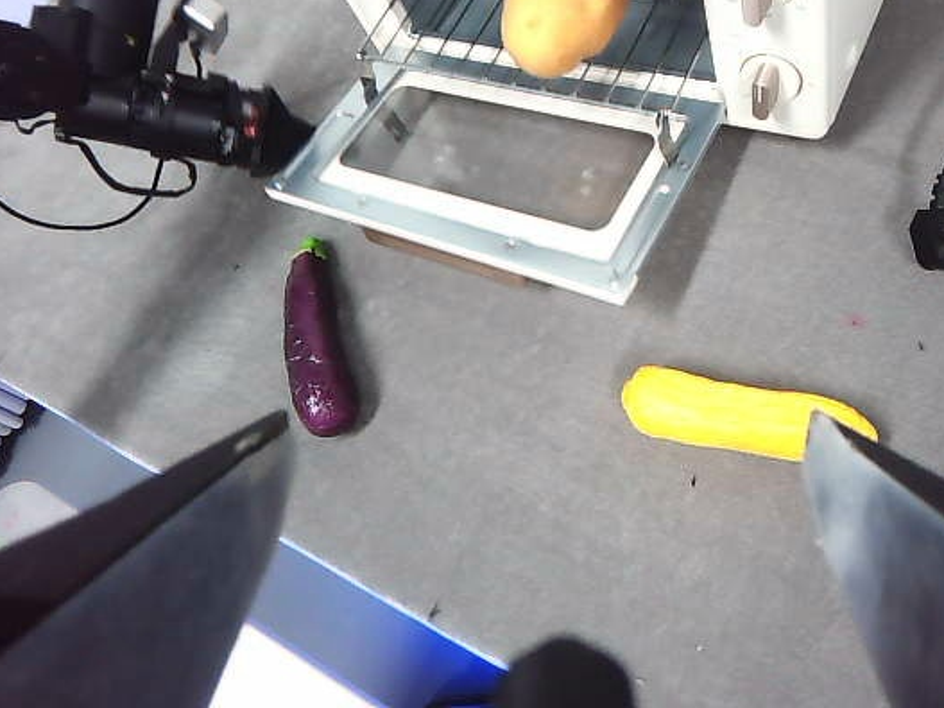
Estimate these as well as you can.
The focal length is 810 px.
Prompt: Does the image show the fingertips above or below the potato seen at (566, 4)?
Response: below

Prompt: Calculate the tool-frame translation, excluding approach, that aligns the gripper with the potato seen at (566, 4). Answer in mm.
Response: right by 10mm, up by 50mm

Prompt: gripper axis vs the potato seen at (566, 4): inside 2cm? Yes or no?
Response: no

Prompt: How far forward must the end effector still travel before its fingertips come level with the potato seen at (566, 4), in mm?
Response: ~368mm

